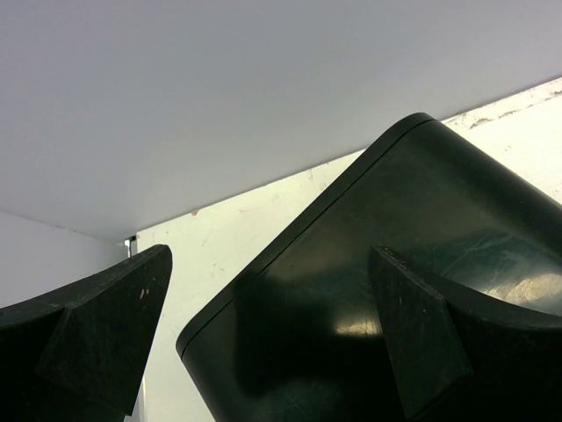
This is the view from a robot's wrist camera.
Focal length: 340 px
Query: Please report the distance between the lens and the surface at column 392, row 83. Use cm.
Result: 27.8 centimetres.
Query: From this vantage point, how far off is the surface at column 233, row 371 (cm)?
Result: 16.4 centimetres.
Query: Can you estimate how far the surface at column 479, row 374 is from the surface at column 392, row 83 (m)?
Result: 0.257 metres.
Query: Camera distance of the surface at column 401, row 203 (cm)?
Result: 15.7 centimetres.
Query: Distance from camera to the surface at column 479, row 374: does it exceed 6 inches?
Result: No.
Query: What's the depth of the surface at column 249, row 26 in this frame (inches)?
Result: 8.1 inches.
